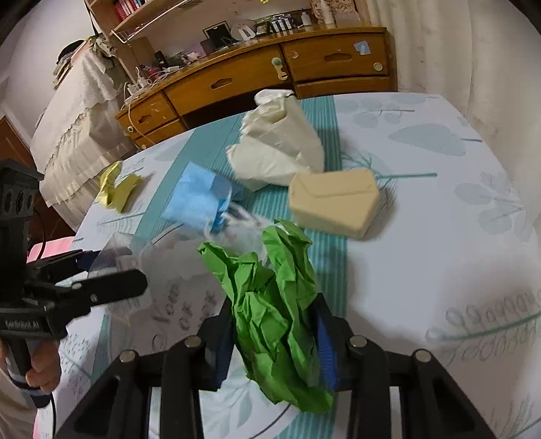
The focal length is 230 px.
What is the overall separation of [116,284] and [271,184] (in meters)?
0.150

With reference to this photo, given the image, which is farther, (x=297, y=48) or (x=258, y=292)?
(x=297, y=48)

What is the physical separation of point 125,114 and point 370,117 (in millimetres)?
1069

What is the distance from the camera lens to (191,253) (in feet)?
0.593

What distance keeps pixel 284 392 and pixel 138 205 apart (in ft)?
0.941

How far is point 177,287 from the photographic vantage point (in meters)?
0.165

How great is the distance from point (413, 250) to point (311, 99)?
0.858ft

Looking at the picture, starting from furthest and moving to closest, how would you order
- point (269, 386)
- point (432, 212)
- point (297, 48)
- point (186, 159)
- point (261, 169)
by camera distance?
point (297, 48) > point (186, 159) > point (261, 169) > point (432, 212) > point (269, 386)

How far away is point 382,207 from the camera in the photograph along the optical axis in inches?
5.93

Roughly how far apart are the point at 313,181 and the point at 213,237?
93mm

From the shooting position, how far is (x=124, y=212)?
0.274 metres

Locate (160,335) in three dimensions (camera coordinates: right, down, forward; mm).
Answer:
(-87, 88, 143)

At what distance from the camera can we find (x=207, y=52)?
0.922 metres

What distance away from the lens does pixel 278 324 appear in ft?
0.286

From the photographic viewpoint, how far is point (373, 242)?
0.450 feet

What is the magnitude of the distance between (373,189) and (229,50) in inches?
35.01

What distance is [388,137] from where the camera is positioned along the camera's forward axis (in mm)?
195

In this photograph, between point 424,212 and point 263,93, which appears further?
point 263,93

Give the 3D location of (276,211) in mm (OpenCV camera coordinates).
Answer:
(5, -7, 179)

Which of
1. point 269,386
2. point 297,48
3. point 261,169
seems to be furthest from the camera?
point 297,48

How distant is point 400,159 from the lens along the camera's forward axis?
0.173m

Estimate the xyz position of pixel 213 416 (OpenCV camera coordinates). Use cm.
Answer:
(-3.7, 12.1, 9.6)

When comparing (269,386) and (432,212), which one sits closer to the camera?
(269,386)
